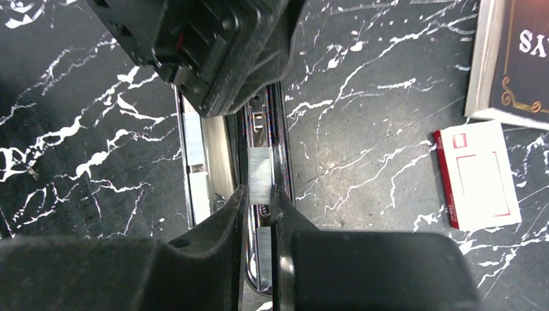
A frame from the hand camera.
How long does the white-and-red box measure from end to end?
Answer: ~6.8 cm
